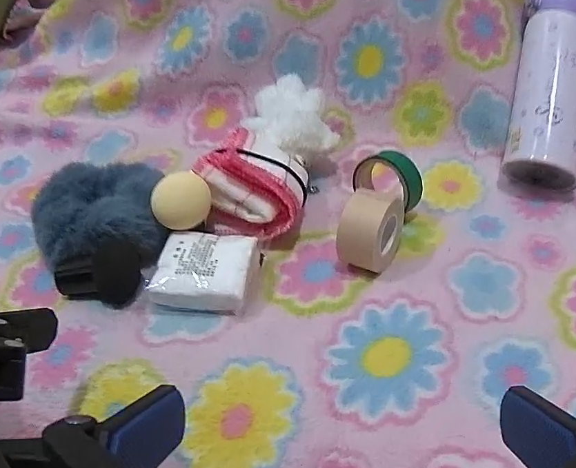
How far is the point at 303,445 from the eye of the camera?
221 millimetres

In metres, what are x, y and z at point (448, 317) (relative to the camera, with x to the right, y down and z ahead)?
(0.089, 0.046, 0.276)

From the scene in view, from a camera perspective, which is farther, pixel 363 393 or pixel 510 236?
pixel 510 236

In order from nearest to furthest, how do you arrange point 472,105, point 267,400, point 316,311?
point 267,400
point 316,311
point 472,105

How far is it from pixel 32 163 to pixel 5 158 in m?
0.04

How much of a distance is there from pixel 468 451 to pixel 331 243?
16.8 cm

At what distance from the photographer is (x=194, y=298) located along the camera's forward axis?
28.8 cm

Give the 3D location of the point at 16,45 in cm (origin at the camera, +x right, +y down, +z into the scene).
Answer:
(-35.3, -24.3, 56.7)

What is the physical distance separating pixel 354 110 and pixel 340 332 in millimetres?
236

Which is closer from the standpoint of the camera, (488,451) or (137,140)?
(488,451)

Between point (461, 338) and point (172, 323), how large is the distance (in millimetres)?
161

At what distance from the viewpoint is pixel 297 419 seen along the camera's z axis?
0.754ft

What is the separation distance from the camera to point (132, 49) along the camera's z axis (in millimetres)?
505

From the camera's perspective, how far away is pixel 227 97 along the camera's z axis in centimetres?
47.7

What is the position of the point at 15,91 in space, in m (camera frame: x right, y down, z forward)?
(-0.307, -0.161, 0.504)

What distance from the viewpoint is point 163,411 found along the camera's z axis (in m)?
0.12

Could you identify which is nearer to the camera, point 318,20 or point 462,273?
point 462,273

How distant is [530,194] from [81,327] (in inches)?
13.09

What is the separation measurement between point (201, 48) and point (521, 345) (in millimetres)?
383

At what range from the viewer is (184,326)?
282 mm

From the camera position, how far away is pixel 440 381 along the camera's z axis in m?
0.24

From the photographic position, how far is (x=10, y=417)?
0.25 metres

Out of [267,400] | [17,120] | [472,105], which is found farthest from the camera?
[17,120]
